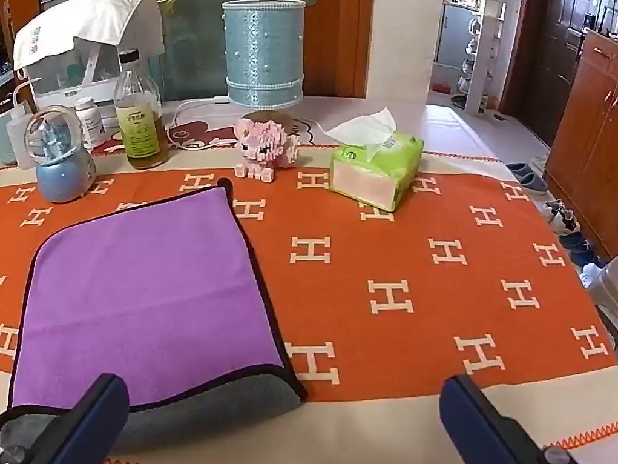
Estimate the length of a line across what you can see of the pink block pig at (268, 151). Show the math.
True span ≈ 9.0 cm
Endpoints: (237, 147), (297, 155)
Apparent span = √((297 − 237)² + (155 − 147)²) = 61 px
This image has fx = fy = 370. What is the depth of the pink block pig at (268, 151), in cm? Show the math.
Depth = focal length × true span ÷ apparent span = 370 × 9.0 ÷ 61 = 54.6 cm
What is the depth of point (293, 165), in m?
0.57
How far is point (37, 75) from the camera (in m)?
0.59
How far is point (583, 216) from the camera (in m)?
1.55
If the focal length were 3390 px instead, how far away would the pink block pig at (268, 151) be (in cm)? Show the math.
Depth = focal length × true span ÷ apparent span = 3390 × 9.0 ÷ 61 = 500.2 cm
